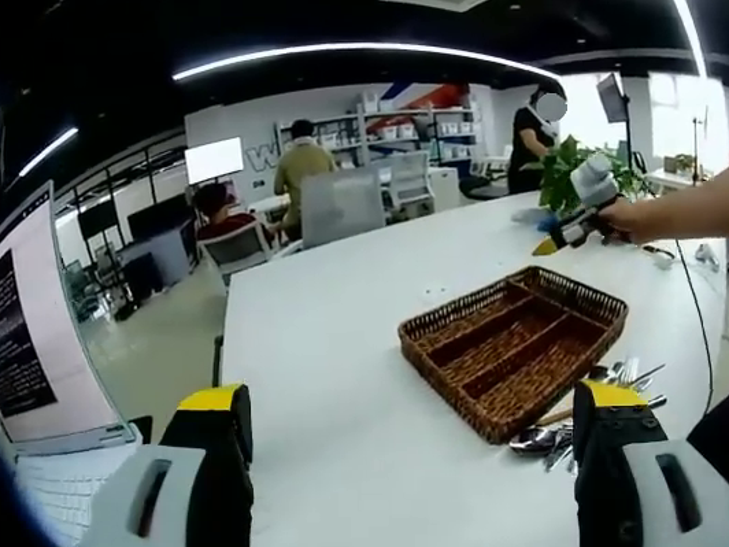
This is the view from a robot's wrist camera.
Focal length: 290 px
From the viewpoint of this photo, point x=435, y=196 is 11.2 feet away.
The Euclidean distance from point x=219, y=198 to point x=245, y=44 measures 10.3 feet.
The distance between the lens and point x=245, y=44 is 9.7 feet.
